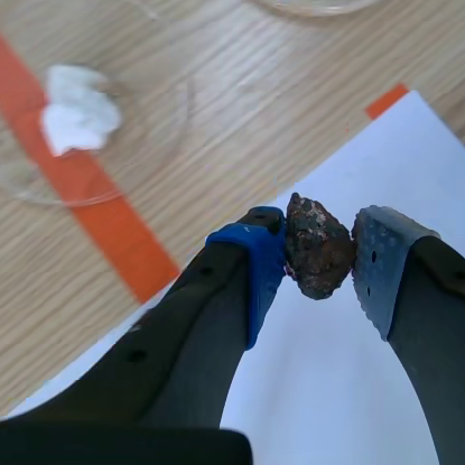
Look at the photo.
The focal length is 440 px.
need distance the white paper sheet located at <368, 387> to the white mineral located at <77, 118>
14.6 cm
The white mineral located at <77, 118> width?
2.6 cm
How far is the white mineral located at <77, 118> from where the picture was taken?
16.2 cm
how far away is the white paper sheet located at <368, 387> from the camera in this shot
16.3 cm
